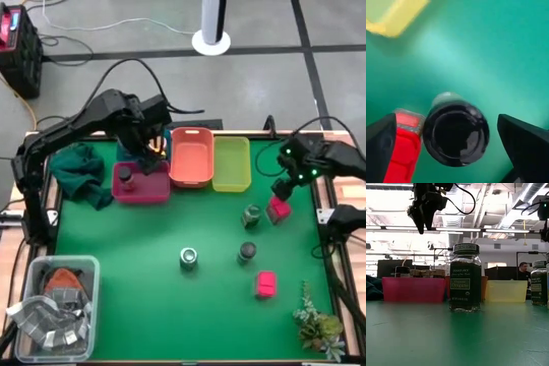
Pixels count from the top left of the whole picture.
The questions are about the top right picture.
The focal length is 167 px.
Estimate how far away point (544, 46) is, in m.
0.203
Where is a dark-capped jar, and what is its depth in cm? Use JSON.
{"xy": [456, 135], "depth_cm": 12.0}
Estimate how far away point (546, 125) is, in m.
0.208
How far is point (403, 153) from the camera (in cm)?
13.5
